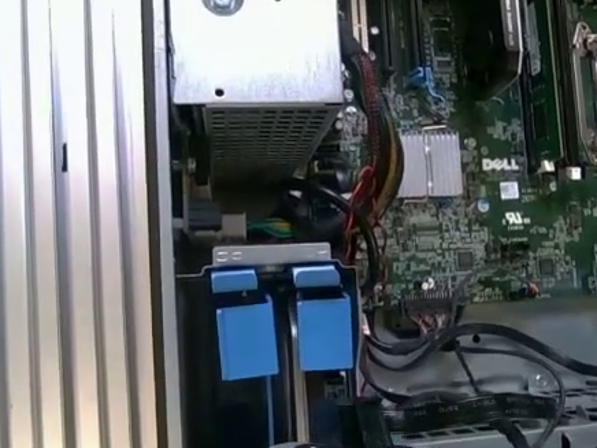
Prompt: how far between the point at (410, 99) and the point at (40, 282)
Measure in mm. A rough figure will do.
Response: around 263 mm

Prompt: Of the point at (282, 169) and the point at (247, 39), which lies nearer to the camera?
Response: the point at (247, 39)

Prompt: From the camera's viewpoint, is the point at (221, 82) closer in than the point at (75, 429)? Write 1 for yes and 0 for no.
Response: 1

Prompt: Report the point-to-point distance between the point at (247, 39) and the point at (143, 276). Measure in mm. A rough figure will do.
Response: around 192 mm

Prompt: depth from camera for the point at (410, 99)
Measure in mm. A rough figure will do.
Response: around 363 mm

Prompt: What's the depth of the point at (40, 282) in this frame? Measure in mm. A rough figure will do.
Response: around 332 mm

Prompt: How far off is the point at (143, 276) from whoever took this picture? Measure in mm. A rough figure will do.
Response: around 344 mm

